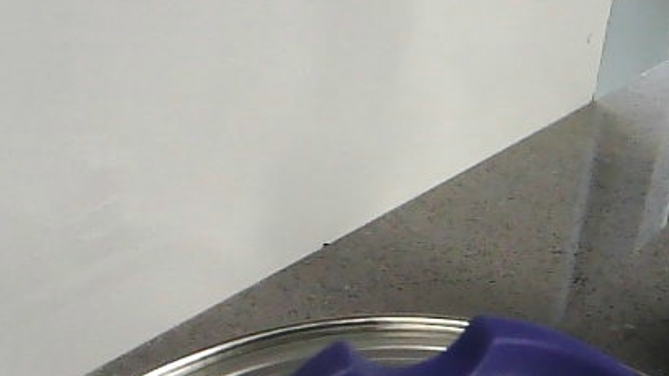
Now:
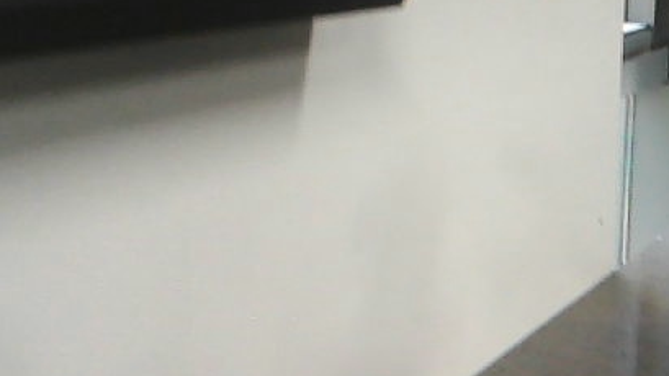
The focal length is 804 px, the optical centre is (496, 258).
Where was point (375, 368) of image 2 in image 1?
[316, 158]
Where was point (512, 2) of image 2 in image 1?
out of view
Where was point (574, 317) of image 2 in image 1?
[547, 142]
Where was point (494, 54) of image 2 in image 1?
out of view
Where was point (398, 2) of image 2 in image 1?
out of view
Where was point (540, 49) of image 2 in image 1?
out of view
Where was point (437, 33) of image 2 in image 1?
out of view
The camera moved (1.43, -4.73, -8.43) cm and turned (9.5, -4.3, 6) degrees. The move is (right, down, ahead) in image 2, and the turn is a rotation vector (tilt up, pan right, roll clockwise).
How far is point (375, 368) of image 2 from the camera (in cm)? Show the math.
In image 1: (316, 158)
Lens distortion: small
Without the rotation = (316, 158) rotated by (-9.5, 4.3, -6) degrees = (377, 308)
Disparity in y = 308 - 368 = -60 px
Pixels from centre = 308 - 258 = 50 px
Depth = (focal length * move down - pixels from centre * move ahead) / disparity = (804 * (-4.73) - 50 * (-8.43)) / (-60) = (-3802.92 - (-421.5)) / (-60) = -3381.42 / (-60) = 56.4 cm
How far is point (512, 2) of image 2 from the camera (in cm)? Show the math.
In image 1: out of view, so can't triangulate
Estimated depth ~ 59.3 cm
